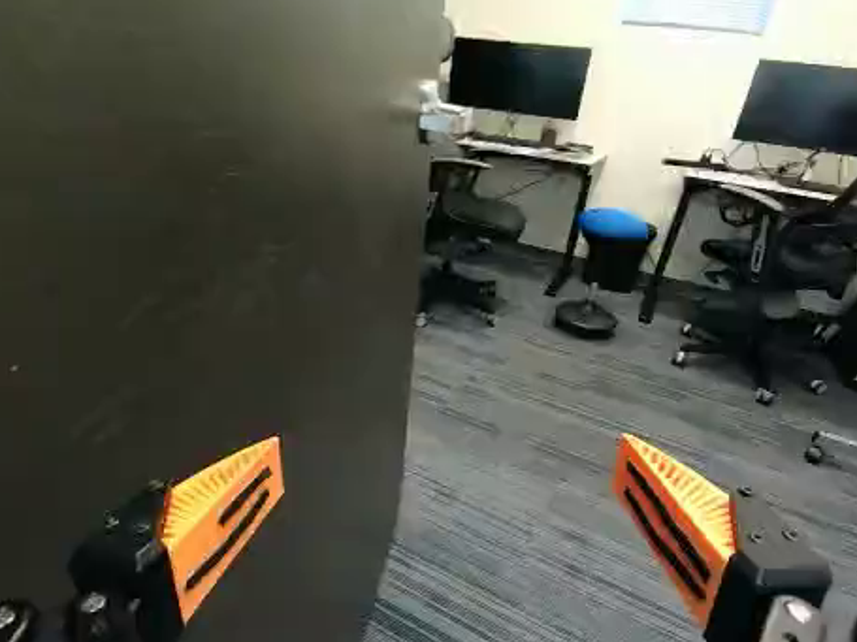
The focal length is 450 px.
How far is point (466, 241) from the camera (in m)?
2.11
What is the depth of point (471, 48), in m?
2.64
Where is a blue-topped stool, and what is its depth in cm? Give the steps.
Pixel: (614, 224)
Endpoints: (573, 334), (624, 210)
Apparent size = √((624 - 573)² + (334 - 210)²) = 134 px
Real size ≈ 61.7 cm
Depth = focal length · real size / apparent size = 450 · 61.7 / 134 = 207.2 cm
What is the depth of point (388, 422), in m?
0.86
